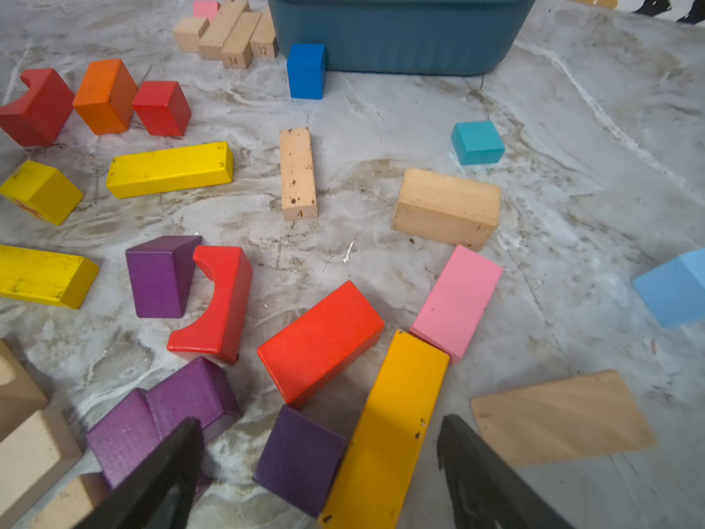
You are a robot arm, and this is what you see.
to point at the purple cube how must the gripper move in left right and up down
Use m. left: 0.010 m, then down: 0.036 m
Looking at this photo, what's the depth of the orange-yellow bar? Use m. about 0.142 m
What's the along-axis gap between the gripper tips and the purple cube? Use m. about 0.014 m
